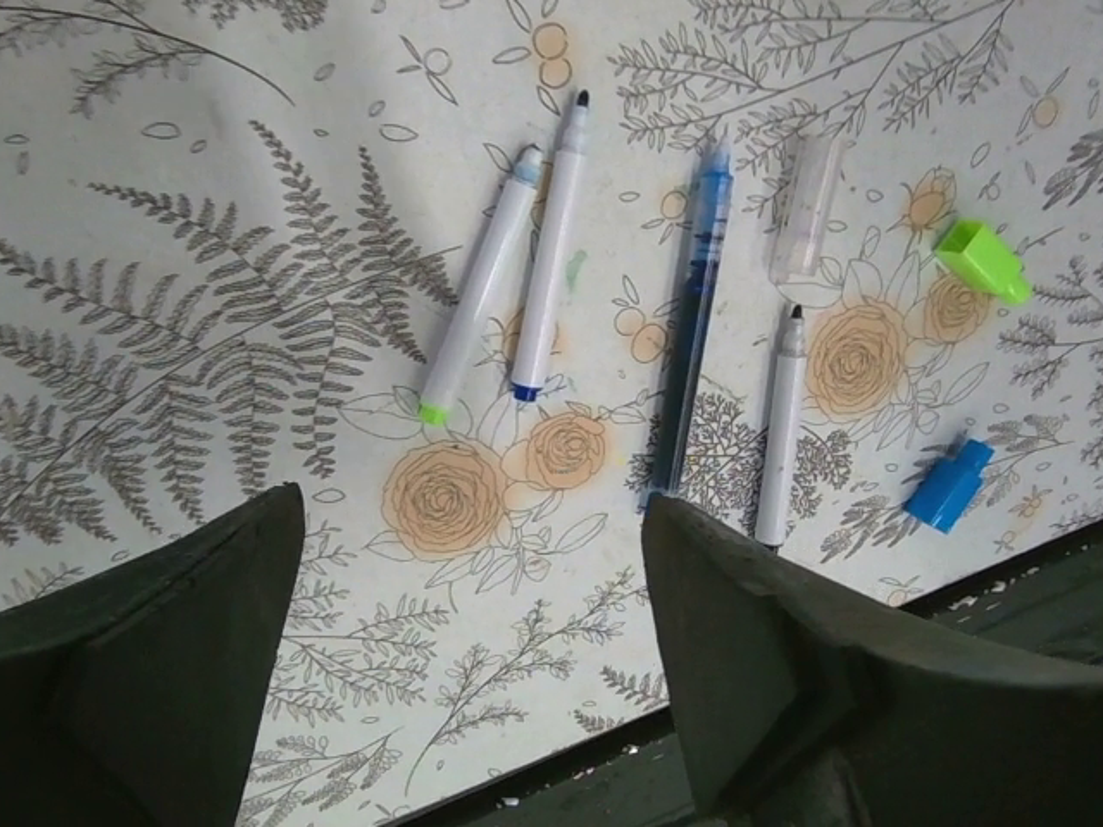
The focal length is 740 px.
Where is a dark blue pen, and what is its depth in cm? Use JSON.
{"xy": [693, 317], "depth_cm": 22.5}
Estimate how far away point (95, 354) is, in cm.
19.8
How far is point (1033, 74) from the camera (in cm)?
23.3
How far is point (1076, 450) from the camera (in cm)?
28.6
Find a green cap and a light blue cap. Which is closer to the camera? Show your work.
Green cap: pixel (983, 259), depth: about 23.7 cm
Light blue cap: pixel (948, 485), depth: about 26.6 cm
Compare the depths: 23.7 < 26.6
Closer to the camera: green cap
